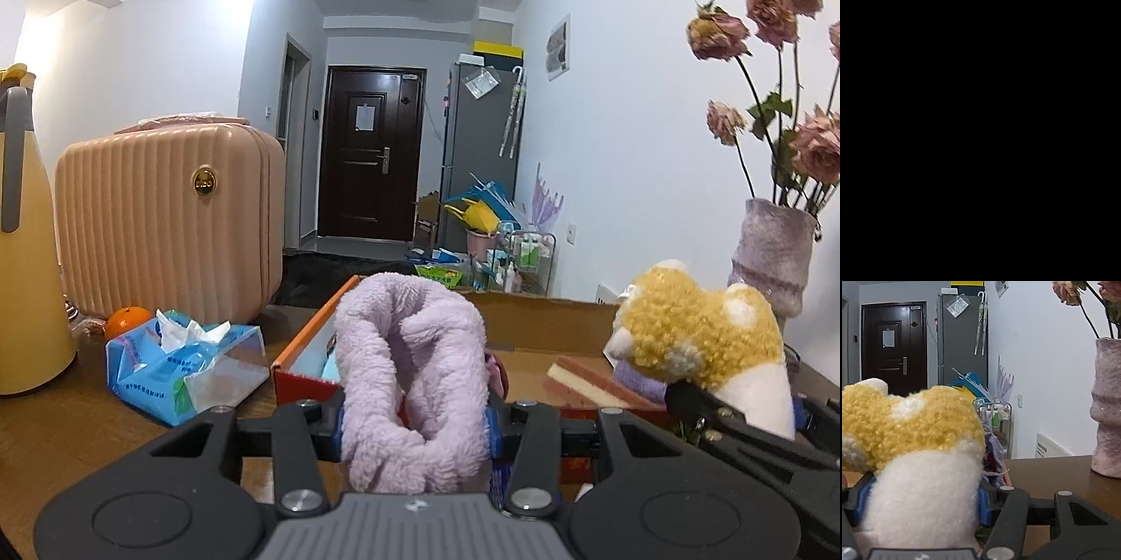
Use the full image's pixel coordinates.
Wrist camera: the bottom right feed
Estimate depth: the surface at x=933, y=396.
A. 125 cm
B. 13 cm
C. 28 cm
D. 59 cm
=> B
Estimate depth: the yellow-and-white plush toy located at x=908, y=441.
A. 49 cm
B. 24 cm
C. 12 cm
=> C
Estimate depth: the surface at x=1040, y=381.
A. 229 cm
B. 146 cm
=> B
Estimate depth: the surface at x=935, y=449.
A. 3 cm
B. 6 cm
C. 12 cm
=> C
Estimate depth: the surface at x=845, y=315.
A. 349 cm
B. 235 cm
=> A
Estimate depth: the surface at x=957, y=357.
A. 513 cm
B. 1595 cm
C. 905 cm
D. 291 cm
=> D
